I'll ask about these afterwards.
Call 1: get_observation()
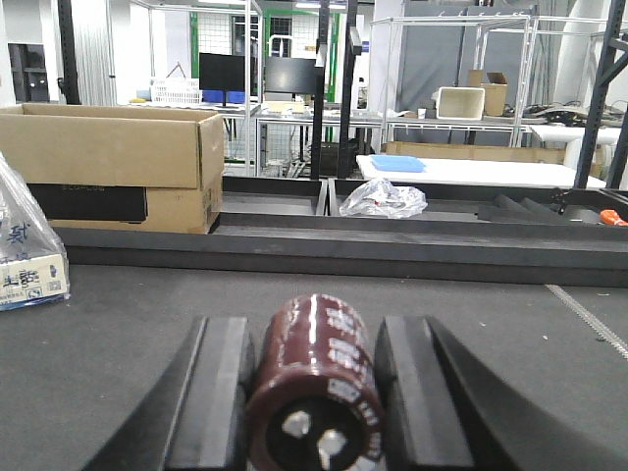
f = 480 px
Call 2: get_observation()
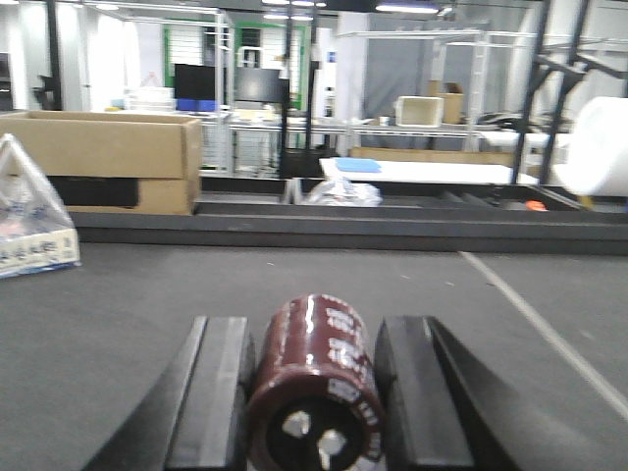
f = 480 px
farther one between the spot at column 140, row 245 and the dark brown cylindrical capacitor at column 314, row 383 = spot at column 140, row 245
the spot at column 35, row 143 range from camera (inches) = 41.6
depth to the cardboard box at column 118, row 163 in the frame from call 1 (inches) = 36.0
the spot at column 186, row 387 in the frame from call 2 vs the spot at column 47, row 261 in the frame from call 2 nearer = spot at column 186, row 387 in the frame from call 2
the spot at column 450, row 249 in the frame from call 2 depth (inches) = 45.5
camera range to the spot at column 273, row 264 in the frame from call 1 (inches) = 37.4
